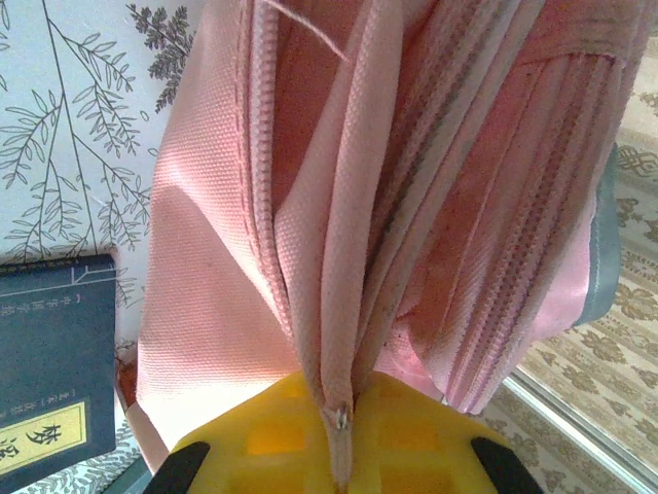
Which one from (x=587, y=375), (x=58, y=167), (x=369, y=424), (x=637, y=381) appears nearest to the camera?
(x=369, y=424)

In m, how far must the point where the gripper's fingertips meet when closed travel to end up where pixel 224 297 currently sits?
0.047

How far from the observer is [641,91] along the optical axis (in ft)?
1.253

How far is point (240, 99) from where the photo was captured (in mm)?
90

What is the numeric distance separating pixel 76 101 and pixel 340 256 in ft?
0.453

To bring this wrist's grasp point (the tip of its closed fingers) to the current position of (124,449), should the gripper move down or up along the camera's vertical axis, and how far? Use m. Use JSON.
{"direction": "down", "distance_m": 0.106}

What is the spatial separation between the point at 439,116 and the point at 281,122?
0.120 ft

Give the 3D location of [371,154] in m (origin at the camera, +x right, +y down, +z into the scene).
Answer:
(0.008, -0.019, 0.081)

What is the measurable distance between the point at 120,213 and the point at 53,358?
0.080 m

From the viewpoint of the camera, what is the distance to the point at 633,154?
423 mm

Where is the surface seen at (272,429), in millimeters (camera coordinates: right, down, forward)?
(-11, 33, 72)

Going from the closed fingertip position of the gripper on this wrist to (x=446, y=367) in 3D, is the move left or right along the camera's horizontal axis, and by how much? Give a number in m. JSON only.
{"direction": "right", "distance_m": 0.030}

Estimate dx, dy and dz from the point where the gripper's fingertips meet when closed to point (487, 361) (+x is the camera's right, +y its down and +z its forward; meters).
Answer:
(0.040, -0.003, 0.015)

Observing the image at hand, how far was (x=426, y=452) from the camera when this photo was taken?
0.205ft

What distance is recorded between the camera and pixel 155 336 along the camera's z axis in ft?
0.432

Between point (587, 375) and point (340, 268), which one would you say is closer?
point (340, 268)

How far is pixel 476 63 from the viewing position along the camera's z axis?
0.090m

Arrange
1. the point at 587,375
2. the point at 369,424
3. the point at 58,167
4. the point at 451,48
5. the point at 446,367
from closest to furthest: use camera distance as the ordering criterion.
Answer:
1. the point at 369,424
2. the point at 451,48
3. the point at 446,367
4. the point at 58,167
5. the point at 587,375

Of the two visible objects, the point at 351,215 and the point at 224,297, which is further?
the point at 224,297

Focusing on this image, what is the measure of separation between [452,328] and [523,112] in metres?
0.059

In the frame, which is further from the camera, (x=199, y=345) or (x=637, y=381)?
(x=637, y=381)

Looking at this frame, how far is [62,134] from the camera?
6.16 inches

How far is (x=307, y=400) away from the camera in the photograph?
0.255ft

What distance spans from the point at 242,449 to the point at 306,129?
68 millimetres

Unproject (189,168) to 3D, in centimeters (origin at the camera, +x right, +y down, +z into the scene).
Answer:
(-3.9, -2.1, 10.8)

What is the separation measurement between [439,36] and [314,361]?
0.076 metres

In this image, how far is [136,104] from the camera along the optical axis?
0.168 m
